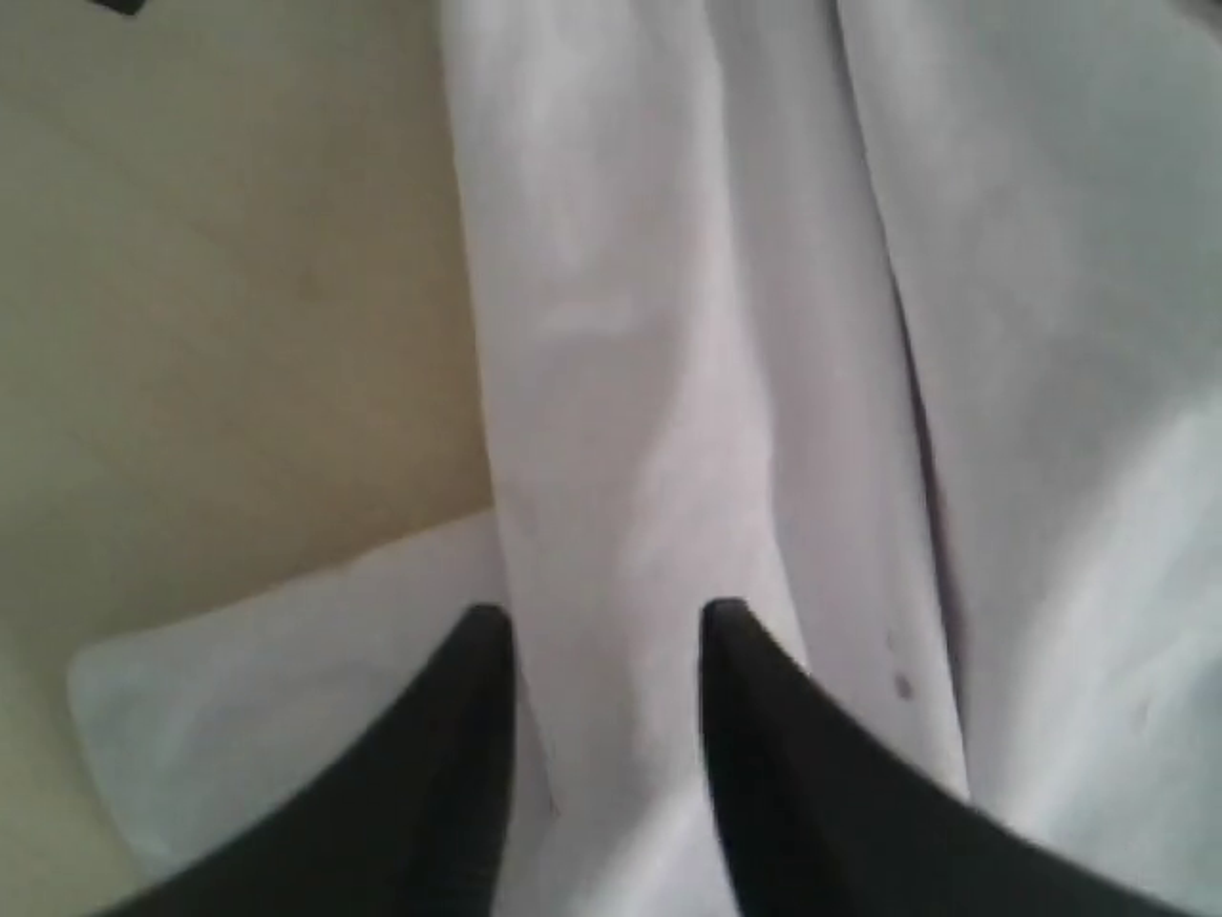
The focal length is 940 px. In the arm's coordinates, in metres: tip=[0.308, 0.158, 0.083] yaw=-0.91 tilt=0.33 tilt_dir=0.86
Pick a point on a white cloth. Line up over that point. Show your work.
White cloth: at (694, 224)
Spot straight below the gripper: (633, 562)
Offset right in the image ≈ 0.012 m
Offset up in the image ≈ 0.072 m
Image right, in the arm's axes = (cos(yaw), sin(yaw)) = (cos(-0.91), sin(-0.91)) = (0.614, -0.790)
Image up, in the arm's axes = (-sin(yaw), cos(yaw)) = (0.790, 0.614)
Move = offset right · image right + offset up · image up = 0.012 · (0.614, -0.790) + 0.072 · (0.790, 0.614) = (0.064, 0.035) m
Target = tip + move = (0.308, 0.158) + (0.064, 0.035) = (0.372, 0.193) m
Distance to move = √(0.064² + 0.035²) = 0.073 m
Lined up before the move (within 0.02 m)? 0.073 ≥ 0.02, so no
